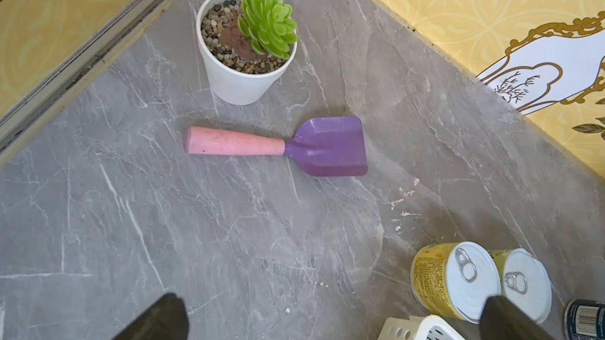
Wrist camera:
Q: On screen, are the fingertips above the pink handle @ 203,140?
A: no
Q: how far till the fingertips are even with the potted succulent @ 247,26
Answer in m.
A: 0.220
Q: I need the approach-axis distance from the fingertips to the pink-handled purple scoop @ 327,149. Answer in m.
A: 0.260
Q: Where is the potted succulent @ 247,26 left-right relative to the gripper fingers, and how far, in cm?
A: left by 7.0
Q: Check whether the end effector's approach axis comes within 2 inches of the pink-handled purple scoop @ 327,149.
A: no
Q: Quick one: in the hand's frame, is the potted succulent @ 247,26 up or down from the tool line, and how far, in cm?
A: up by 4.6
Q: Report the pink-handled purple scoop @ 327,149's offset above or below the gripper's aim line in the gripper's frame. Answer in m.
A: down by 0.091
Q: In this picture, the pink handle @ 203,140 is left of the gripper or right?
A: left
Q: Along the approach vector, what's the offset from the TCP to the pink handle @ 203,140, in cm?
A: 20.4
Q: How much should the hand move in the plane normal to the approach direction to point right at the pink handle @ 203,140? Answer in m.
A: left by 0.120, then down by 0.050
